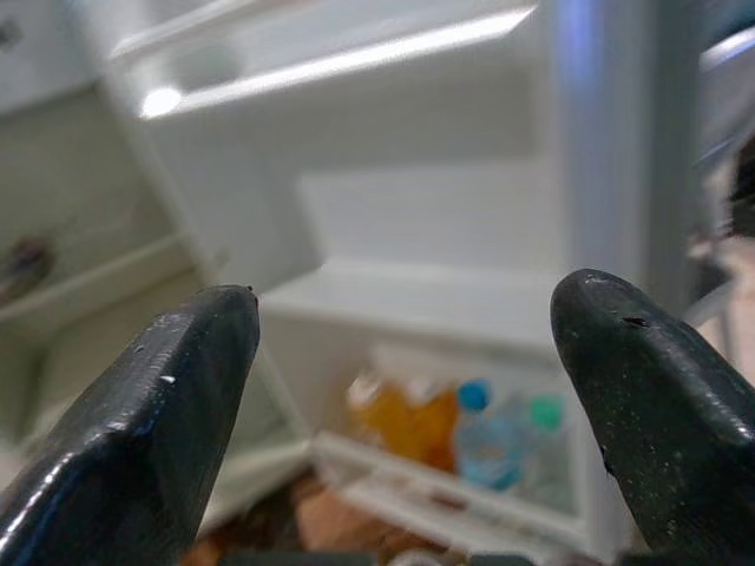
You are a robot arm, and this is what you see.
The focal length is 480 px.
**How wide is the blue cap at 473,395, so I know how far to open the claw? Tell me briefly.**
Looks like 3.2cm.

